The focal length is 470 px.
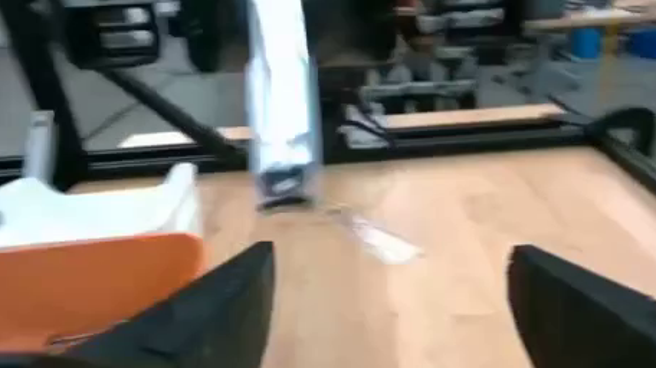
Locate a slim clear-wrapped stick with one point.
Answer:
(279, 85)

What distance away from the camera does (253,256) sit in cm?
9.5

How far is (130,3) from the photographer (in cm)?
17.7

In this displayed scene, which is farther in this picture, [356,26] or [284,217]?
[284,217]

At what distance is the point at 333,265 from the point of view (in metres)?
0.44

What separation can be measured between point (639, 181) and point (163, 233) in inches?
20.40

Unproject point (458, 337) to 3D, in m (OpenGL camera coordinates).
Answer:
(0.099, -0.116, -0.349)

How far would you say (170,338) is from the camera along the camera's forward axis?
0.06 m

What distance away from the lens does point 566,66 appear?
3593mm

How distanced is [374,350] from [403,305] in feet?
0.17

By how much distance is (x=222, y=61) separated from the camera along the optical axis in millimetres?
170

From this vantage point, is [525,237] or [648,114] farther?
[648,114]

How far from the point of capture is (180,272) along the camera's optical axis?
0.38 metres

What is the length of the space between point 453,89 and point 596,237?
1851 mm

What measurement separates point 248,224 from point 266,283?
43.4 centimetres

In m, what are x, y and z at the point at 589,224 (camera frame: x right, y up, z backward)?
(0.265, -0.042, -0.461)

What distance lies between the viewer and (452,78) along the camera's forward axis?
2170 mm

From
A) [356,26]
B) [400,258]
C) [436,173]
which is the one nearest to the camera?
[356,26]
